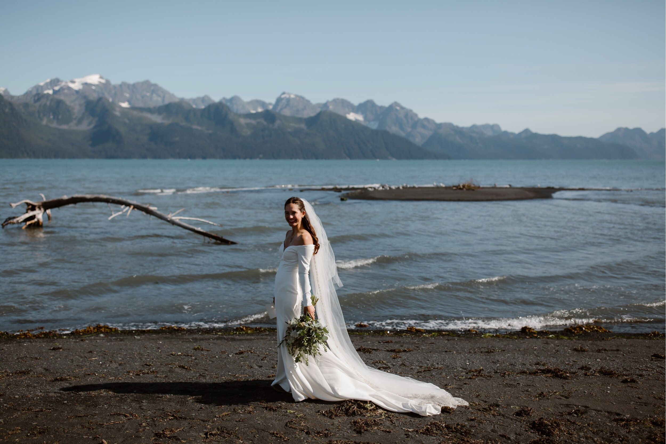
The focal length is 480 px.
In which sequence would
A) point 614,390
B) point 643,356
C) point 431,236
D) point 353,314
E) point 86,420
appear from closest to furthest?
point 86,420, point 614,390, point 643,356, point 353,314, point 431,236

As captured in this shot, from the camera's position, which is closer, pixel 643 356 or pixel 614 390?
pixel 614 390

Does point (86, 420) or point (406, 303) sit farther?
point (406, 303)

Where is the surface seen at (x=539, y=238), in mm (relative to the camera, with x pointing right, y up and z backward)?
(10313, -818, -24156)

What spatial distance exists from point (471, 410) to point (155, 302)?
9.39 m

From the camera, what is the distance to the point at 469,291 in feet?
46.4

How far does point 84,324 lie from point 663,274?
58.4ft

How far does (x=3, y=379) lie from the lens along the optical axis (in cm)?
693

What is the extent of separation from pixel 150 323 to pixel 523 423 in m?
8.49

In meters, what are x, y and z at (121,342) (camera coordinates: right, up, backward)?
(-4.08, -2.33, -9.34)

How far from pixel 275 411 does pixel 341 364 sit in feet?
3.20

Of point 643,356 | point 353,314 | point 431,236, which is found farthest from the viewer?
point 431,236

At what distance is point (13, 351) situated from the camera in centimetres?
852

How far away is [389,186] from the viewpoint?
59.9 m

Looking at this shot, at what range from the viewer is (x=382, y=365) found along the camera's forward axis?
8.03 m

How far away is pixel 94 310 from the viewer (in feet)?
40.0

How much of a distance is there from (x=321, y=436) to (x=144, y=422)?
2.03 metres

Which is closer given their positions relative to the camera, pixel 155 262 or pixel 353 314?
pixel 353 314

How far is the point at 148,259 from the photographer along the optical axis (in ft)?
60.8

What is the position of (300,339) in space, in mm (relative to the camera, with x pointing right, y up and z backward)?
(-391, -1432, -5891)

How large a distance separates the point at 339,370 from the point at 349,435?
0.97 m

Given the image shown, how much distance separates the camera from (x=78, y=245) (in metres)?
21.5

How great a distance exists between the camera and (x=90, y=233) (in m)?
25.0
